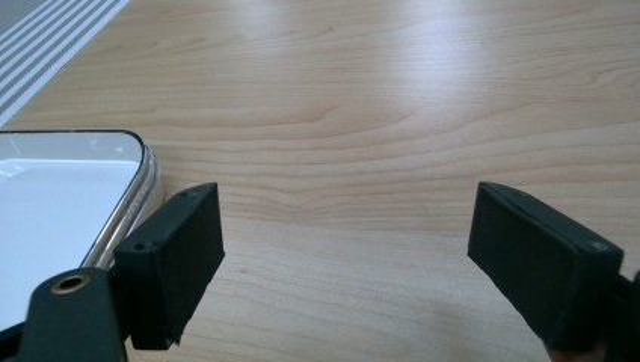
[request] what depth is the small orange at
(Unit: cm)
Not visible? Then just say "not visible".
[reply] not visible
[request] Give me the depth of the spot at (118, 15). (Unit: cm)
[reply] 36.2
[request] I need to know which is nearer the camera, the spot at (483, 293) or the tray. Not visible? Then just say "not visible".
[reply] spot at (483, 293)
